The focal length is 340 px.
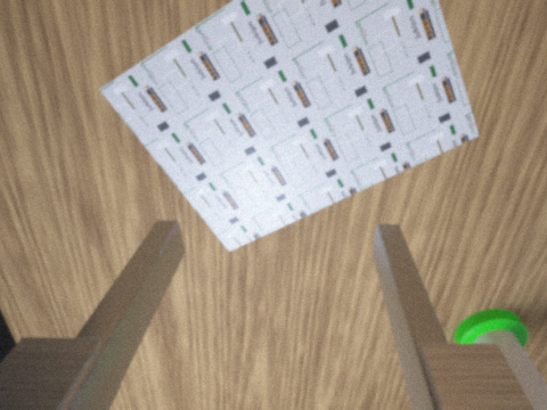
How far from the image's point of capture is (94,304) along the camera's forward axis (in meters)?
0.472

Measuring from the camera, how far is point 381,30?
28.4cm

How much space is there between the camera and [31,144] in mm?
367

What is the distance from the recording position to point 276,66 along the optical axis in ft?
1.008

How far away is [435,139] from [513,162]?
0.088 meters

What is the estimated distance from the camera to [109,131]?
352 mm

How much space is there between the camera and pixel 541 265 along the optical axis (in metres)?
0.386

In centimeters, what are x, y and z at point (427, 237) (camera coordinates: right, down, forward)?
(17.9, 3.8, 38.0)

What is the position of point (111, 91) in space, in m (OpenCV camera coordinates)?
(-0.148, -0.105, 0.333)

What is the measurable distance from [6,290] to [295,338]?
14.86 inches

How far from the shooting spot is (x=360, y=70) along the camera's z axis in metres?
0.301

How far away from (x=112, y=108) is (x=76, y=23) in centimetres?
7.2

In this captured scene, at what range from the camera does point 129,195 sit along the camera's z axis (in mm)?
386

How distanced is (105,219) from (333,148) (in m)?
0.266

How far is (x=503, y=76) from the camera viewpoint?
0.291 metres

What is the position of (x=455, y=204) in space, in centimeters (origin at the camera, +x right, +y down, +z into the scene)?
(20.0, 0.0, 35.7)

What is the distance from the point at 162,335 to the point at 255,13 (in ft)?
1.383
